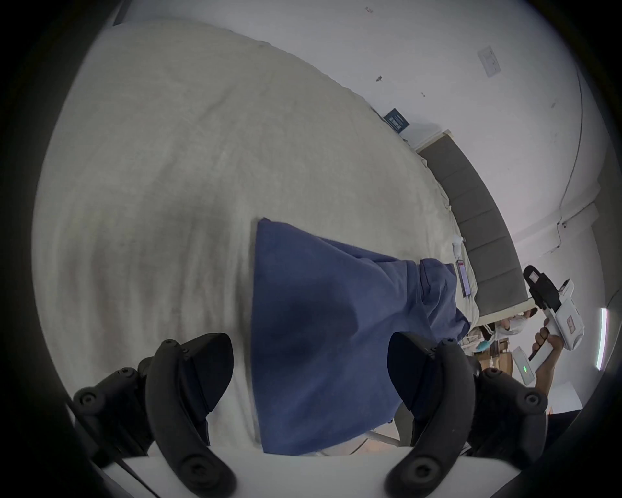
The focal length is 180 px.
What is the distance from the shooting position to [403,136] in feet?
3.422

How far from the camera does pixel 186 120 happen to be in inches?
4.57

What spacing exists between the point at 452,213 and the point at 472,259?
10.96 inches

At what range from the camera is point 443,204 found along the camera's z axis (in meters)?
0.789

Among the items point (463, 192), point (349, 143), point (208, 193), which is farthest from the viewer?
point (463, 192)

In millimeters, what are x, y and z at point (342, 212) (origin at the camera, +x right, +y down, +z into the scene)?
(36, -43, 208)

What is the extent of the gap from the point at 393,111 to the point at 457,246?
0.902 m

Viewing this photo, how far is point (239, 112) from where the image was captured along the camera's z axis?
15.9 centimetres

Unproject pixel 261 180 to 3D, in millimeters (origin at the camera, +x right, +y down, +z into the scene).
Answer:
(-44, -62, 151)

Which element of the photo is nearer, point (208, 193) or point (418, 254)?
point (208, 193)

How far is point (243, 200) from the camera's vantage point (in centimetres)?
13.4

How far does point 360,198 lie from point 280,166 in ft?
0.408

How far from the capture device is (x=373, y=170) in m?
0.319

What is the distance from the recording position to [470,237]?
0.703m

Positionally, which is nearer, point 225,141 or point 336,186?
point 225,141

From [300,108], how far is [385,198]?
0.705 ft

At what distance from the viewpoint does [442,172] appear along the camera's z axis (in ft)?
2.893

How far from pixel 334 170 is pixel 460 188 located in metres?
1.010

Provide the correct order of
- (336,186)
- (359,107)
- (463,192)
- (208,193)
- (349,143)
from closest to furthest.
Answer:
(208,193), (336,186), (349,143), (359,107), (463,192)

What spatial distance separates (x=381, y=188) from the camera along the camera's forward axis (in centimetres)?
31.3

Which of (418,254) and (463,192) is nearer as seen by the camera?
(418,254)

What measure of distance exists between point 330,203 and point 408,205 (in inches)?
10.99

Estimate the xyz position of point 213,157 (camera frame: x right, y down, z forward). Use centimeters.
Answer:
(-8.2, -7.7, 12.6)
